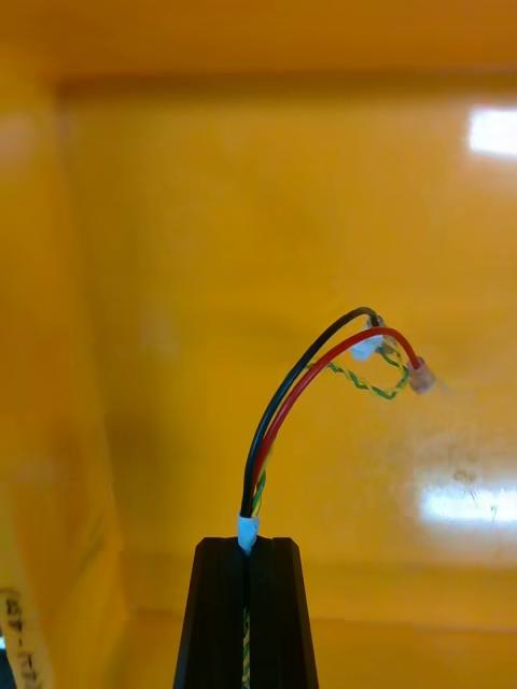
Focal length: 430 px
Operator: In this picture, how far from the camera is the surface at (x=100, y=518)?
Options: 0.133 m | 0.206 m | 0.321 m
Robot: 0.206 m
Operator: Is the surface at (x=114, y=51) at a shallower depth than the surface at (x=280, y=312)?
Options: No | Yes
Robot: Yes
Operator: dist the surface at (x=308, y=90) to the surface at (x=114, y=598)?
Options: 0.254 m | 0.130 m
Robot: 0.254 m
